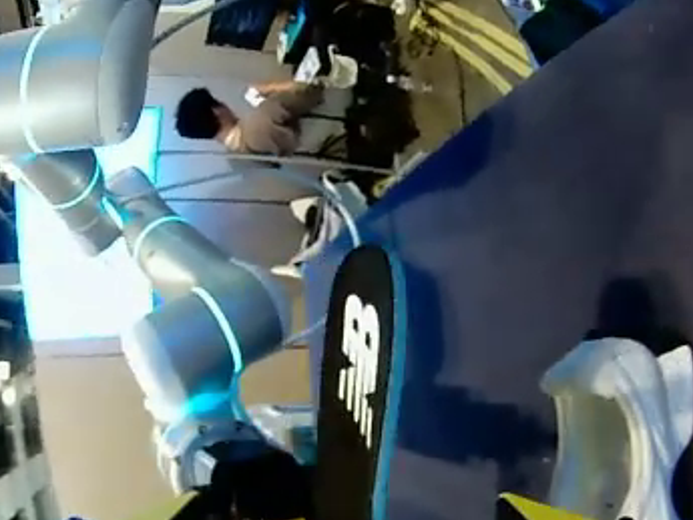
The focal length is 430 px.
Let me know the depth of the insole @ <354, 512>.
144 millimeters.
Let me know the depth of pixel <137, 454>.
1943 millimeters.
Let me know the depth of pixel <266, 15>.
2173 millimeters.
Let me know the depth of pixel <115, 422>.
1923 millimeters.
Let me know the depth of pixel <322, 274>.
950 millimeters.
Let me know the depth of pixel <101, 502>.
1801 millimeters.
